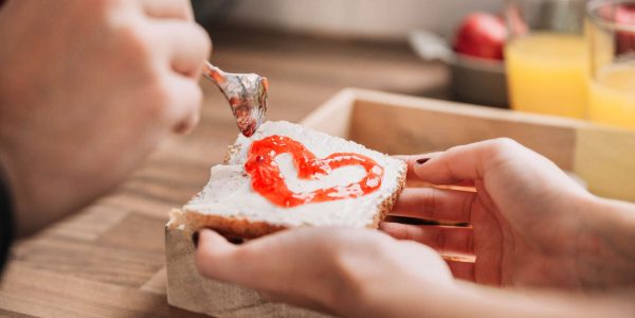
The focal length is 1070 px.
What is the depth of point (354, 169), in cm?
61.2
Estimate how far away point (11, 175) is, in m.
0.49
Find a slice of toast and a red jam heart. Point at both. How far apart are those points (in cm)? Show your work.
Slice of toast: at (267, 215), depth ~ 56.8 cm
Red jam heart: at (305, 171), depth ~ 60.0 cm
Difference in the image plane ~ 3.1 cm
Depth difference = 60.0 - 56.8 = 3.2 cm
Total distance = sqrt(difference in the image plane**2 + depth difference**2) = sqrt(3.1**2 + 3.2**2) = 4.5 cm
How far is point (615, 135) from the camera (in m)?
0.72
